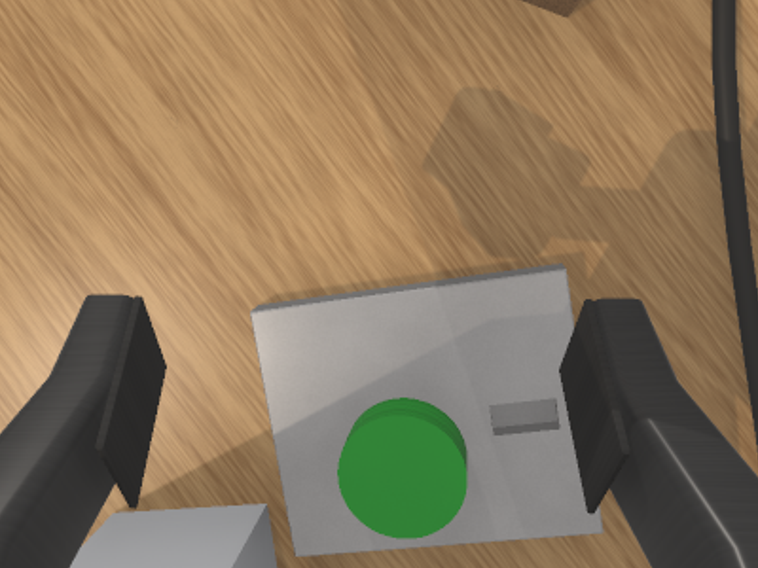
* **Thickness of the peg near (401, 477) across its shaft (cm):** 3.7 centimeters
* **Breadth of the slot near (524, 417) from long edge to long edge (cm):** 0.9 centimeters
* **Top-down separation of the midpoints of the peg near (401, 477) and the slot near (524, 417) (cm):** 3.7 centimeters
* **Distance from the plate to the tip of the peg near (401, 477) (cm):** 1.4 centimeters
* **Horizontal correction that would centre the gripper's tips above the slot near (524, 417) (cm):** 5.8 centimeters
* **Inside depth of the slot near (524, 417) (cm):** 0.6 centimeters
